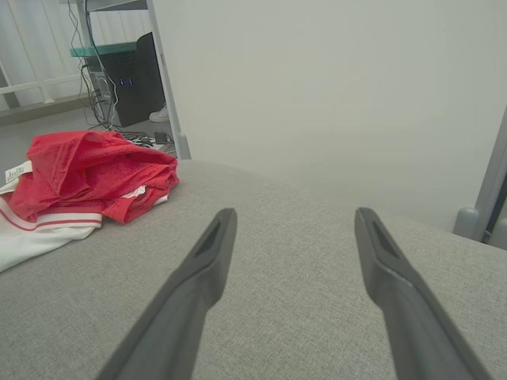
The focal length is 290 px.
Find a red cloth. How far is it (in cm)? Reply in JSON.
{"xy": [91, 167], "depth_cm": 35.8}
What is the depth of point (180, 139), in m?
1.11
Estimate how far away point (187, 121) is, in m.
1.06
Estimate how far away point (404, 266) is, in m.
0.08
